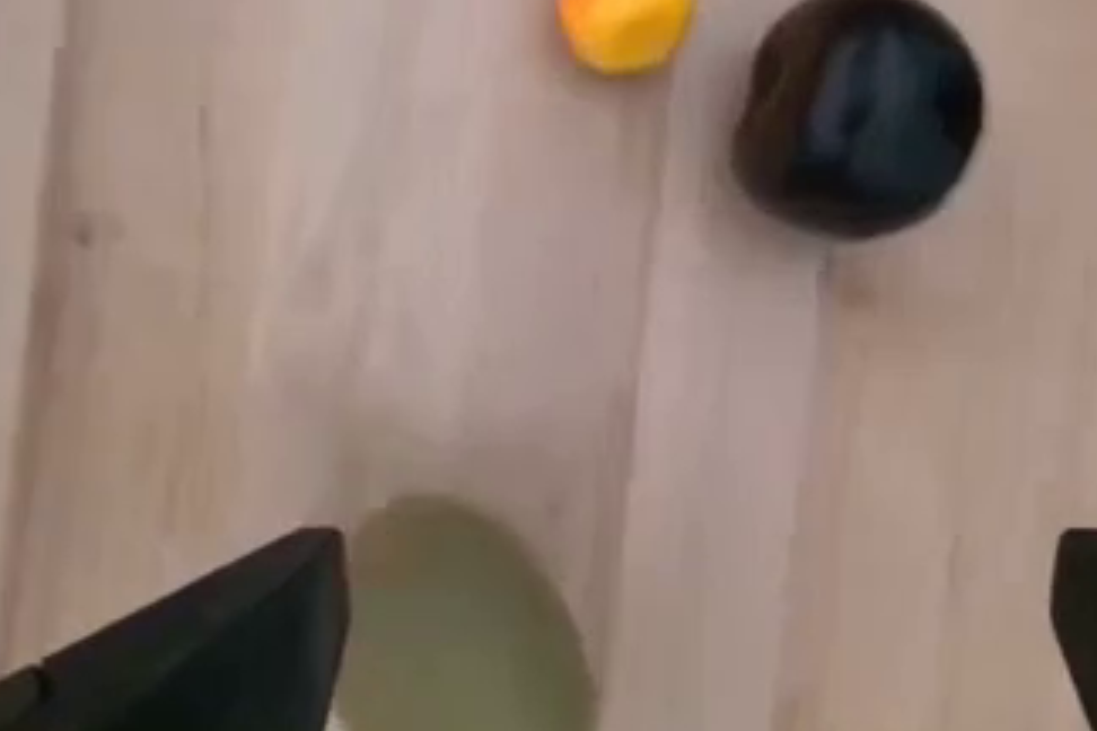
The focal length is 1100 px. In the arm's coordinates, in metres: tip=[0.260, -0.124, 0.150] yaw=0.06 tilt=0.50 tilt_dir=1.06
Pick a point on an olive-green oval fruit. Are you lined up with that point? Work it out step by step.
Olive-green oval fruit: pixel (462, 661)
Spot straight below the gripper: (478, 522)
Gap right in the picture ≈ -0.008 m
Gap up in the picture ≈ -0.027 m
Picture right, in the arm's axes = (cos(yaw), sin(yaw)) = (cos(0.06), sin(0.06)) = (0.998, 0.060)
Picture up, in the arm's axes = (-sin(yaw), cos(yaw)) = (-0.060, 0.998)
Move = gap right · picture right + gap up · picture up = -0.008 · (0.998, 0.060) + (-0.027) · (-0.060, 0.998) = (-0.006, -0.027) m
New position = tip + move = (0.260, -0.124) + (-0.006, -0.027) = (0.254, -0.151) m
Length of the move = √((-0.006)² + (-0.027)²) = 0.028 m
Lined up (within 0.02 m)? 0.028 ≥ 0.02, so no
